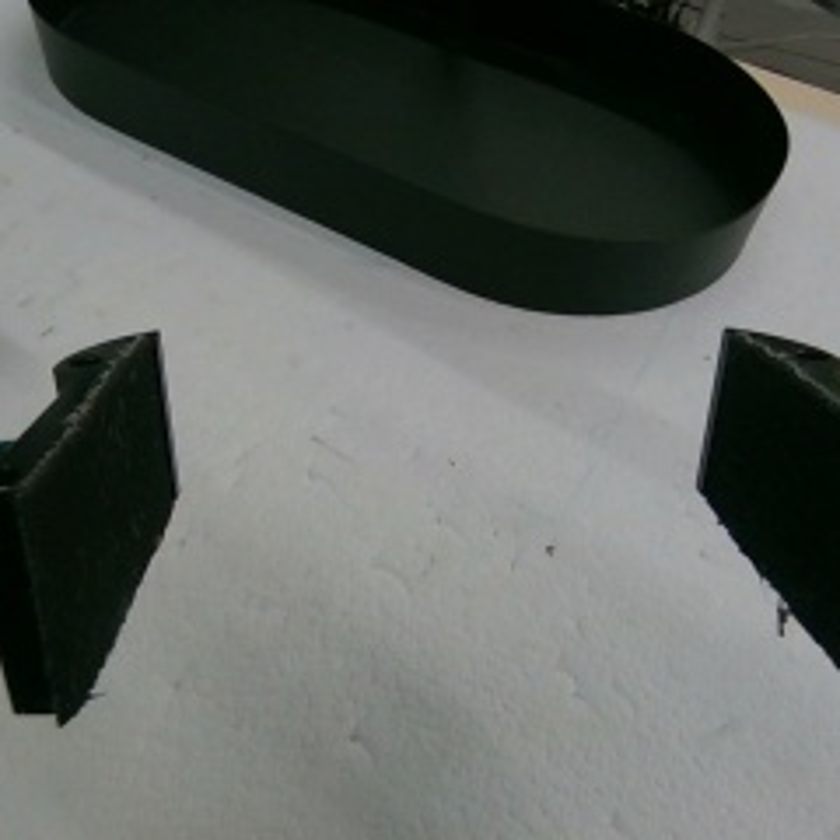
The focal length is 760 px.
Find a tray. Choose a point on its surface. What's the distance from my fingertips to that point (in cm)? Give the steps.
Where the fingertips would meet: pixel (436, 478), depth ≈ 11.2 cm
Tray: pixel (533, 145), depth ≈ 28.6 cm
Forward = object depth - fingertip depth = 28.6 - 11.2 = 17.4 cm
Right of the fingertips ≈ 5.1 cm
Down from the fingertips ≈ -11.3 cm
Total distance = √(forward² + right² + down²) = √(17.4² + 5.1² + (-11.3)²) = 21.4 cm
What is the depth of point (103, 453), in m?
0.090
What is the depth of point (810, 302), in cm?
24.8
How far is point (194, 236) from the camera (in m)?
0.242
